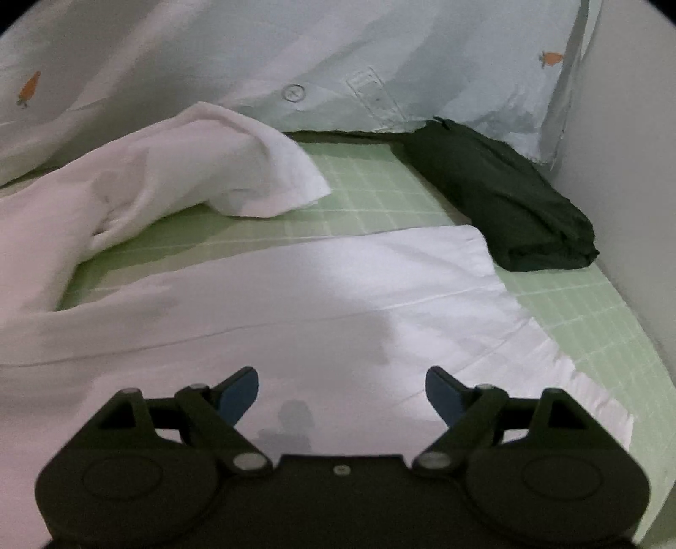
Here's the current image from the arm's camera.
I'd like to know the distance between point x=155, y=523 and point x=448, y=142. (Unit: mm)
approx. 472 millimeters

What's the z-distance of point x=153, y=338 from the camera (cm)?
approx. 19.6 centimeters

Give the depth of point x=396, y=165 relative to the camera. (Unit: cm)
approx. 44.7 centimeters

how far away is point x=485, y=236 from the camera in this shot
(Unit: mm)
approx. 333 millimeters

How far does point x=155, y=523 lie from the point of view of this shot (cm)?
approx. 3.3 centimeters

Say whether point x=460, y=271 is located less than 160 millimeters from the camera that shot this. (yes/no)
no

